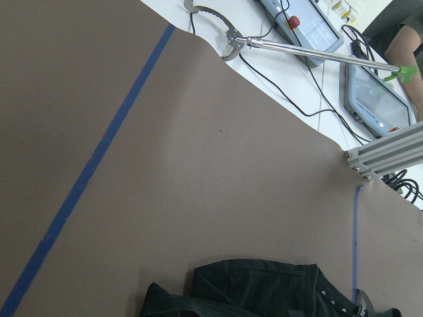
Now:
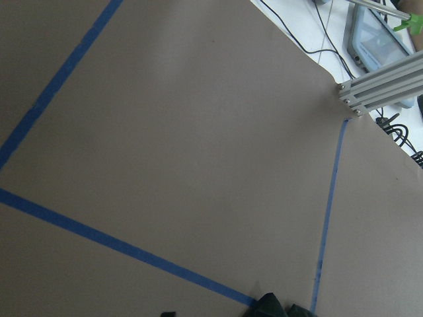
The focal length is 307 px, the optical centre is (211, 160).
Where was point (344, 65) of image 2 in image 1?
[343, 123]
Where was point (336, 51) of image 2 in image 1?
[334, 110]
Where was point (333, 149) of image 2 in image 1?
[350, 221]
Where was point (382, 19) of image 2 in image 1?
[373, 73]
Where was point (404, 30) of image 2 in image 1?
[395, 79]
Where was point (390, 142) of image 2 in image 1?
[403, 203]
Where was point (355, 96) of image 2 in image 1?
[364, 163]
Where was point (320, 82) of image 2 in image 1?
[327, 152]
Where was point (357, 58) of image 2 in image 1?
[355, 114]
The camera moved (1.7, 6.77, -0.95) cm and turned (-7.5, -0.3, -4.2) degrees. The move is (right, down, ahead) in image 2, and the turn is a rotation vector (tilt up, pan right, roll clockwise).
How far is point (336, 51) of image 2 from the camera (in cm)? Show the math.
Match in image 1: (334, 110)
Lens distortion: small
Corrected for the turn = (334, 110) rotated by (7.5, 0.3, 4.2) degrees = (344, 77)
Shift in y = 77 - 51 = 26 px
Pixels from centre = 77 - 160 = -83 px
Depth = (focal length * move down - pixels from centre * move ahead) / shift = (307 * 6.77 - (-83) * (-0.95)) / 26 = (2078.39 - 78.85) / 26 = 1999.54 / 26 = 76.9 cm
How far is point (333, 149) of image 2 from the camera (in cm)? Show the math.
Match in image 1: (350, 221)
Lens distortion: small
Corrected for the turn = (350, 221) rotated by (7.5, 0.3, 4.2) degrees = (346, 190)
Shift in y = 190 - 149 = 41 px
Pixels from centre = 190 - 160 = 30 px
Depth = (focal length * move down - pixels from centre * move ahead) / shift = (307 * 6.77 - 30 * (-0.95)) / 41 = (2078.39 - (-28.5)) / 41 = 2106.89 / 41 = 51.4 cm
